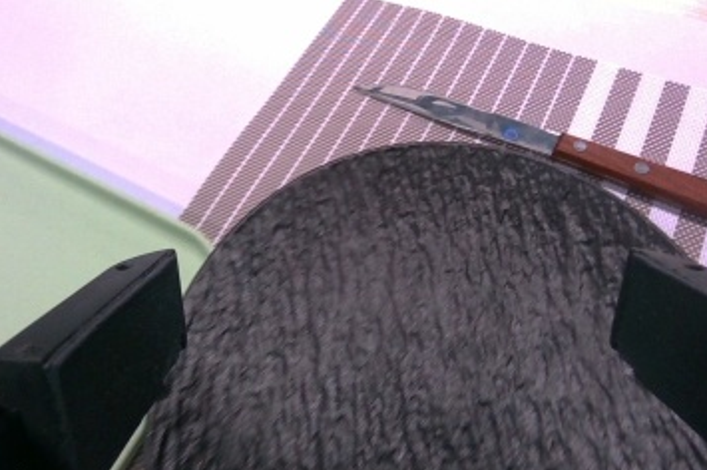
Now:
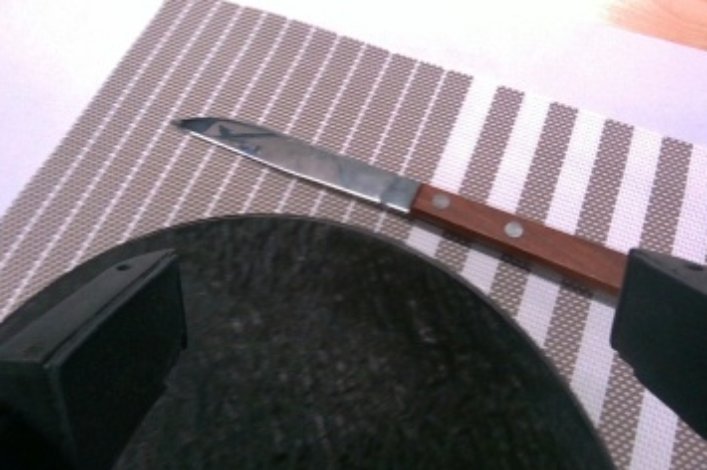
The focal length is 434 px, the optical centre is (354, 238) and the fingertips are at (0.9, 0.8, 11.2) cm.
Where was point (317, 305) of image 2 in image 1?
[488, 211]
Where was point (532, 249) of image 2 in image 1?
[657, 183]
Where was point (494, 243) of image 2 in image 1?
[623, 179]
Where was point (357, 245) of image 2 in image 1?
[522, 166]
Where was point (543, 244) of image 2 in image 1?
[667, 179]
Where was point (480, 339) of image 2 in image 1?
[623, 236]
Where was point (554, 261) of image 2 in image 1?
[677, 192]
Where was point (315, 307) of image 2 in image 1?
[486, 212]
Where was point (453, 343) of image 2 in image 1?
[599, 239]
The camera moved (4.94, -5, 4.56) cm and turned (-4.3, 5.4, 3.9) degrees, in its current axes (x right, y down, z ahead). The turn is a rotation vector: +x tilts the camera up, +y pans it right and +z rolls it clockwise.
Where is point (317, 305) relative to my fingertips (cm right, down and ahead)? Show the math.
In image 1: (488, 211)
Lens distortion: small
With the camera's turn undone = (488, 211) rotated by (4.3, -5.4, -3.9) degrees = (442, 172)
Disparity in y = 172 − 305 = -133 px
Pixels from centre = 172 − 238 = -66 px
Depth = (focal length × move down − pixels from centre × move ahead) ÷ disparity = (434 × (-5) − (-66) × 4.56) ÷ (-133) = (-2170 − (-300.96)) ÷ (-133) = -1869.04 ÷ (-133) = 14.1 cm
Right of the camera = (x − centre x) × depth ÷ focal length = (317 − 354) × 14.1 ÷ 434 = -1.2 cm
Down from the camera = (y − centre y) × depth ÷ focal length = (305 − 238) × 14.1 ÷ 434 = 2.2 cm
Offset = (right, down, depth) − fingertips = (-1.2, 2.2, 14.1) − (0.9, 0.8, 11.2) = (-2.1, 1.4, 2.9) cm
Between the fingers? no
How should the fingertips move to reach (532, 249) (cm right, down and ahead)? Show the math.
In image 1: (657, 183)
Lens distortion: small
With the camera's turn undone = (657, 183) rotated by (4.3, -5.4, -3.9) degrees = (598, 135)
Disparity in y = 135 − 249 = -114 px
Pixels from centre = 135 − 238 = -103 px
Depth = (focal length × move down − pixels from centre × move ahead) ÷ disparity = (434 × (-5) − (-103) × 4.56) ÷ (-114) = (-2170 − (-469.68)) ÷ (-114) = -1700.32 ÷ (-114) = 14.9 cm
Right of the camera = (x − centre x) × depth ÷ focal length = (532 − 354) × 14.9 ÷ 434 = 6.1 cm
Down from the camera = (y − centre y) × depth ÷ focal length = (249 − 238) × 14.9 ÷ 434 = 0.4 cm
Offset = (right, down, depth) − fingertips = (6.1, 0.4, 14.9) − (0.9, 0.8, 11.2) = (5.2, -0.4, 3.7) cm
Between the fingers? no
